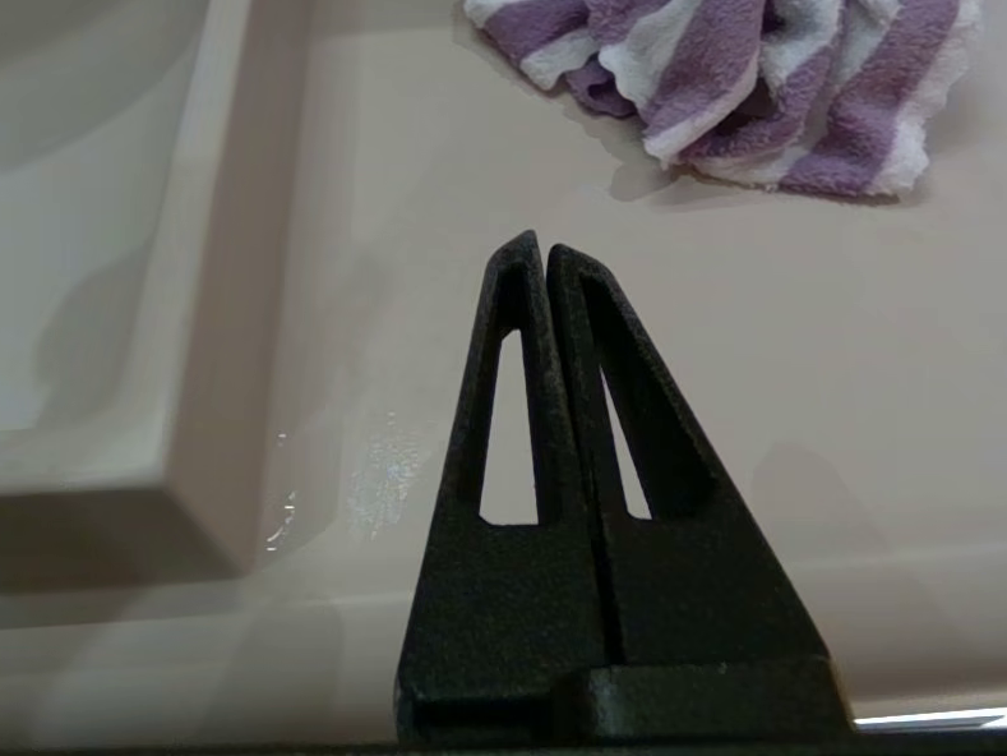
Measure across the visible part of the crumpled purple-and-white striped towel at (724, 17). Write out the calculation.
True span ≈ 17.1 cm
Edge pixels: (467, 17), (978, 17)
Apparent span = 978 - 467 = 511 px
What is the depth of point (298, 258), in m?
0.272
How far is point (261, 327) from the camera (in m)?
0.247
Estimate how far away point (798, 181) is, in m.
0.268
